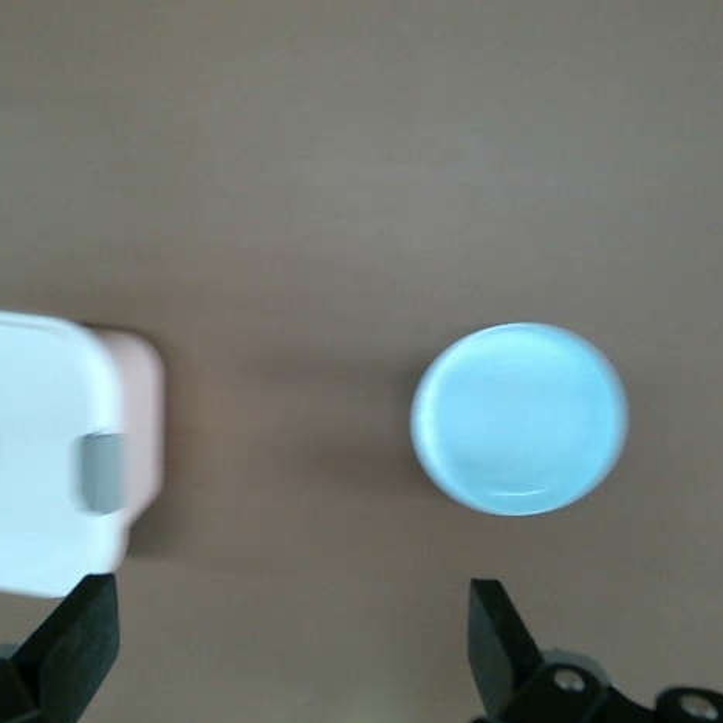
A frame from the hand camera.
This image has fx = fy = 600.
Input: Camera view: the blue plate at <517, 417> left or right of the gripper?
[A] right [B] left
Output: A
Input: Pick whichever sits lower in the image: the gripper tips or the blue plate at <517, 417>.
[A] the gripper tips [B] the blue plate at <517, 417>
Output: A
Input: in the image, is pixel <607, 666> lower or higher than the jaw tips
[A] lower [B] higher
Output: A
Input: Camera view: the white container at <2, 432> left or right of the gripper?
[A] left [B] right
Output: A
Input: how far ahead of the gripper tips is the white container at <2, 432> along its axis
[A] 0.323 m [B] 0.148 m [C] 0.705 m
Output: A
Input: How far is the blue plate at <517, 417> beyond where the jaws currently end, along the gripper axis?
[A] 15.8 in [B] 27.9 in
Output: A
